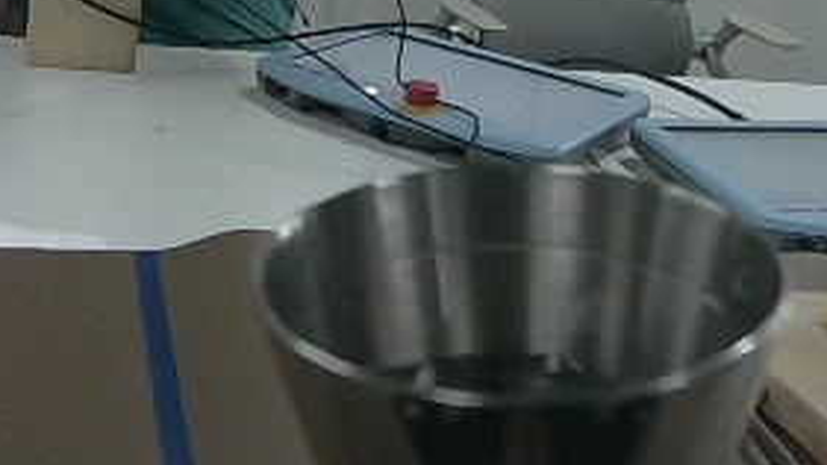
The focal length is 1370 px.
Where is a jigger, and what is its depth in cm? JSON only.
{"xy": [545, 434], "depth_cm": 17.8}
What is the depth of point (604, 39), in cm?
229.9
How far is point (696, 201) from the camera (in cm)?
22.7
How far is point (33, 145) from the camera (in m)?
1.01
